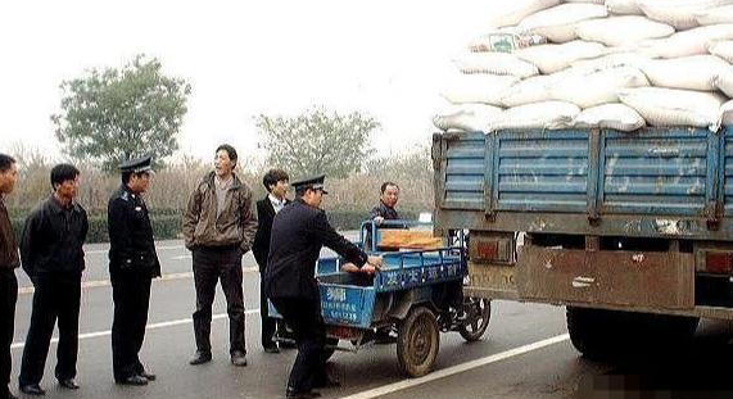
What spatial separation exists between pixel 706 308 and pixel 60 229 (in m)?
4.26

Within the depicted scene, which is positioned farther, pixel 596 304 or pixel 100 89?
pixel 100 89

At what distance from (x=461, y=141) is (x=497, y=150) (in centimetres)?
30

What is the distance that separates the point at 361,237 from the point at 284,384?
6.99ft

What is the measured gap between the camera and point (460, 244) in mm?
7435

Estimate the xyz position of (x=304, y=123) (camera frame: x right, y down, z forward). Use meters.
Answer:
(-2.81, -3.46, 41.87)

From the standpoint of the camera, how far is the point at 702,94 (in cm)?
575

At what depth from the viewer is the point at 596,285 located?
5.89 meters

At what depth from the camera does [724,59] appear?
5887mm

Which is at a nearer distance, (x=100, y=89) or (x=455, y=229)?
(x=455, y=229)

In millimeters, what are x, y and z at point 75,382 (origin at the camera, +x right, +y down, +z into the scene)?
(-2092, 1318, 6585)

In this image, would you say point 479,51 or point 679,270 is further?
point 479,51

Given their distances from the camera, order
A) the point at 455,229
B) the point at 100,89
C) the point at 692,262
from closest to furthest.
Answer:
the point at 692,262, the point at 455,229, the point at 100,89

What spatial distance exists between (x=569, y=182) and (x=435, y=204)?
106 centimetres

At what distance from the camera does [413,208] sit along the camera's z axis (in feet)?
133

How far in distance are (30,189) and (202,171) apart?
26.2 feet

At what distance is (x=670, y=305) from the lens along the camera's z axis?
5619 millimetres

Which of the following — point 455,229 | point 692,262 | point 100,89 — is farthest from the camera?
point 100,89

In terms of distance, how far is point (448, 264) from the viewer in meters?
7.32

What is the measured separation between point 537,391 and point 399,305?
1169mm

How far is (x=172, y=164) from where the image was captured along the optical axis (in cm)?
3312

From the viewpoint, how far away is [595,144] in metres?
5.92

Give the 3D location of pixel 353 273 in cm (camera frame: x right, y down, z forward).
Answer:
(-10, 61, 746)
